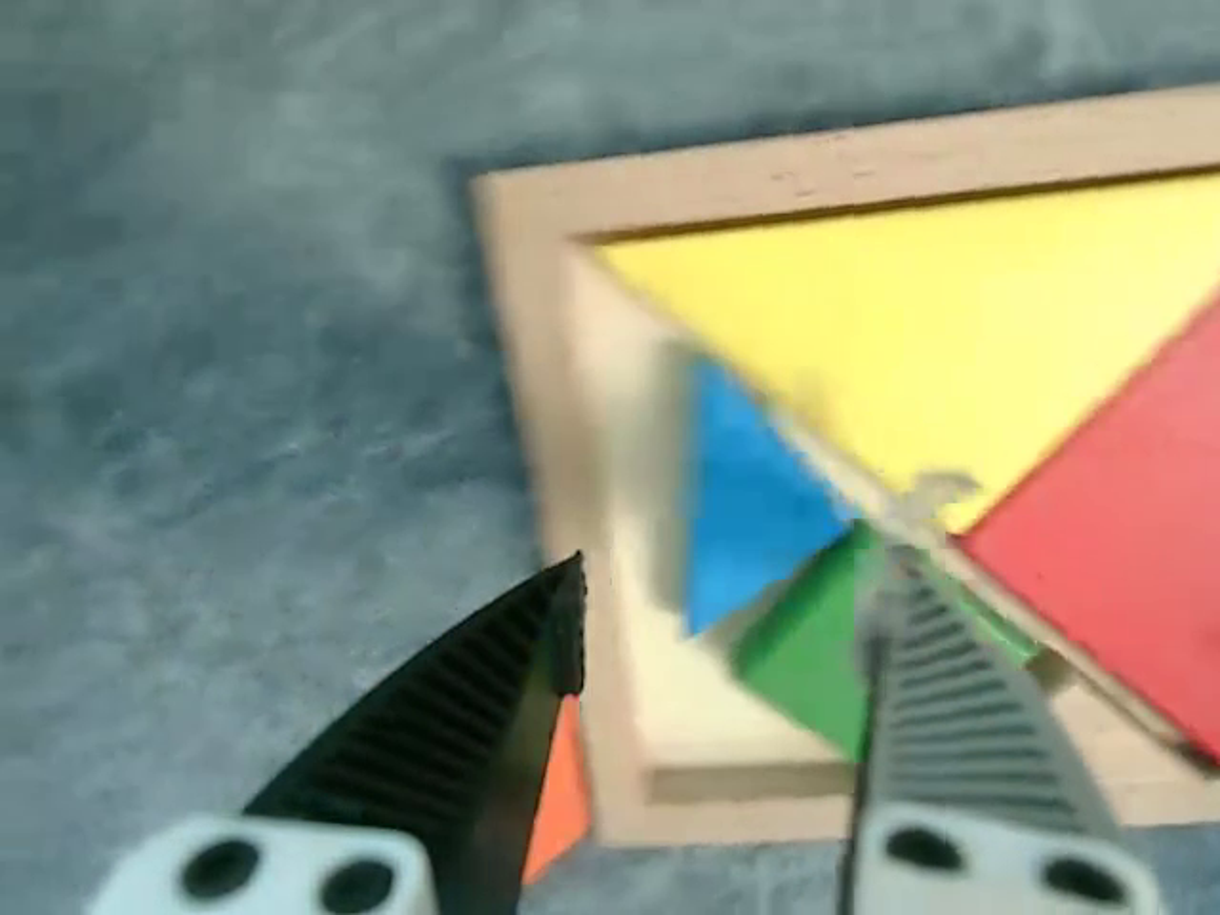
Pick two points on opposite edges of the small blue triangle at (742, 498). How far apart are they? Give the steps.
Physical size ≈ 2.3 cm
Opposite edges: (690, 497), (837, 502)
Apparent size = √((837 − 690)² + (502 − 497)²) = 147 px
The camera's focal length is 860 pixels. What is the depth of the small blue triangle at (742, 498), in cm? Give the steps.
Distance from the camera = focal length × physical size ÷ apparent size = 860 × 2.3 ÷ 147 = 13.5 cm
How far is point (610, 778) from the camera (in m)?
0.15
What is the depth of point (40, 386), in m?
0.14
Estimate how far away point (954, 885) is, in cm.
6.8
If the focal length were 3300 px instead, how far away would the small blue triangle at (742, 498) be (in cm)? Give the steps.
Distance from the camera = focal length × physical size ÷ apparent size = 3300 × 2.3 ÷ 147 = 51.6 cm
